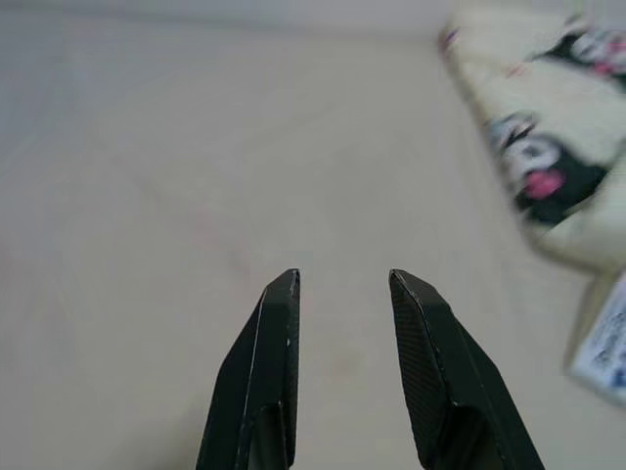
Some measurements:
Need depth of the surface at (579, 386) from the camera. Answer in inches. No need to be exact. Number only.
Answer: 16
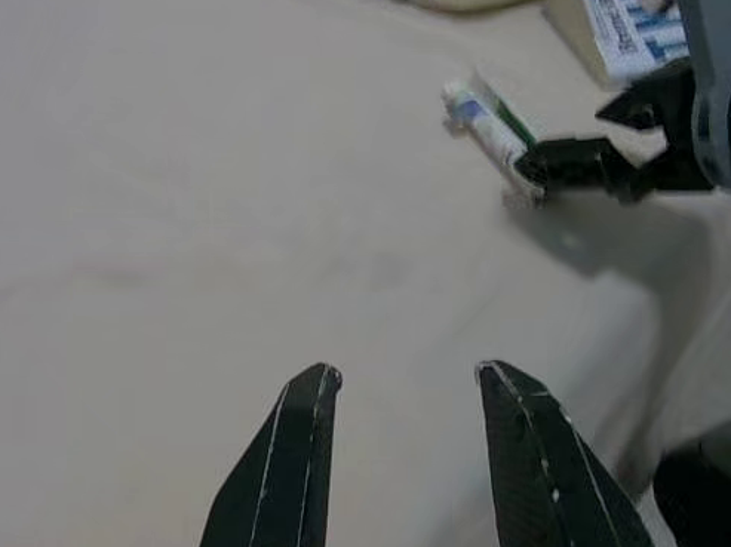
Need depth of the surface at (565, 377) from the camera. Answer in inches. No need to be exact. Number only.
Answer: 12
